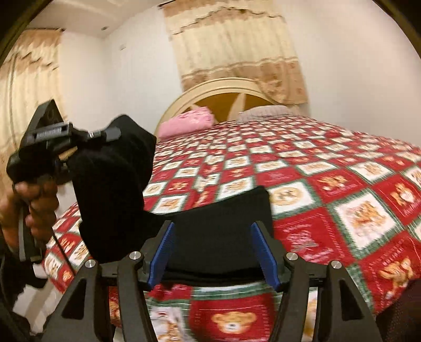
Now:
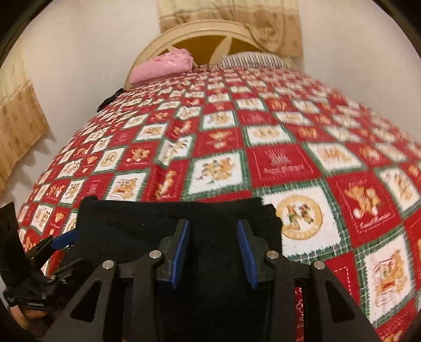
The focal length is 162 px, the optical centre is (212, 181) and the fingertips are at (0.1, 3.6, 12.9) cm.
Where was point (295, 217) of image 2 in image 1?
[283, 196]
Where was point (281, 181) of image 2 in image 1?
[276, 184]
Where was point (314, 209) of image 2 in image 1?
[296, 191]
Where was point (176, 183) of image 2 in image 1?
[209, 196]
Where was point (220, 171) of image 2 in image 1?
[239, 186]
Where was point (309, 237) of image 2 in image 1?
[292, 203]
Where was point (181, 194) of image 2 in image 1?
[213, 200]
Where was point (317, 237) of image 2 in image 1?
[297, 202]
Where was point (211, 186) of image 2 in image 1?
[232, 193]
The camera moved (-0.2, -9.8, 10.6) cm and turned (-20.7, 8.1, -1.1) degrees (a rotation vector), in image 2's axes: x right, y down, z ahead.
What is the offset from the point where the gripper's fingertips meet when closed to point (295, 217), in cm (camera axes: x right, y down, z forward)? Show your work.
In image 1: (283, 196)
Lens distortion: large, but it has little effect on this depth
Corrected for the turn = (283, 196) rotated by (20.7, -8.1, 1.1) degrees = (259, 138)
Shift in y = 138 - 217 = -79 px
Pixels from centre = 138 - 181 = -43 px
Depth = (focal length * move down - pixels from centre * move ahead) / shift = (162 * (-9.8) - (-43) * 10.6) / (-79) = (-1587.6 - (-455.8)) / (-79) = -1131.8 / (-79) = 14.3 cm
Right of the camera ~ 8.2 cm
Down from the camera ~ 3.6 cm
Offset = (right, down, depth) - fingertips = (8.2, 3.6, 14.3) - (0.1, 3.6, 12.9) = (8.1, 0.0, 1.4) cm
Would the fingertips close on that exact spot? no
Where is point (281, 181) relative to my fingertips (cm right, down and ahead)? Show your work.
In image 1: (276, 184)
Lens distortion: small
Corrected for the turn = (276, 184) rotated by (20.7, -8.1, 1.1) degrees = (254, 125)
Shift in y = 125 - 181 = -56 px
Pixels from centre = 125 - 181 = -56 px
Depth = (focal length * move down - pixels from centre * move ahead) / shift = (162 * (-9.8) - (-56) * 10.6) / (-56) = (-1587.6 - (-593.6)) / (-56) = -994 / (-56) = 17.8 cm
Right of the camera ~ 8.2 cm
Down from the camera ~ 0.1 cm
Offset = (right, down, depth) - fingertips = (8.2, 0.1, 17.8) - (0.1, 3.6, 12.9) = (8.1, -3.5, 4.9) cm
Would the fingertips close on that exact spot? no
